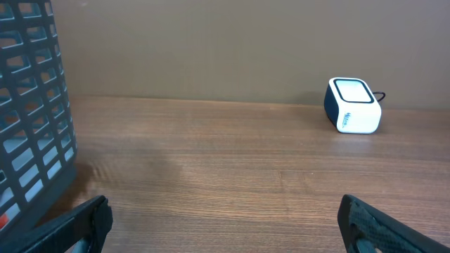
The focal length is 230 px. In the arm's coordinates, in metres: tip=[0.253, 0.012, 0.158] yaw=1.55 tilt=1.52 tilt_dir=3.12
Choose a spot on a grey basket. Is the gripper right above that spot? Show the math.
Grey basket: pixel (38, 143)
Where the gripper would land: below the picture
Gap right in the picture ≈ -0.221 m
Gap up in the picture ≈ 0.160 m
Picture right, in the arm's axes = (cos(yaw), sin(yaw)) = (cos(1.55), sin(1.55)) = (0.021, 1.000)
Picture up, in the arm's axes = (-sin(yaw), cos(yaw)) = (-1.000, 0.021)
Move = gap right × picture right + gap up × picture up = -0.221 × (0.021, 1.000) + 0.160 × (-1.000, 0.021) = (-0.165, -0.218) m
Target = tip + move = (0.253, 0.012) + (-0.165, -0.218) = (0.088, -0.206) m
Distance to move = √((-0.165)² + (-0.218)²) = 0.273 m
Lined up (within 0.02 m)? 0.273 ≥ 0.02, so no
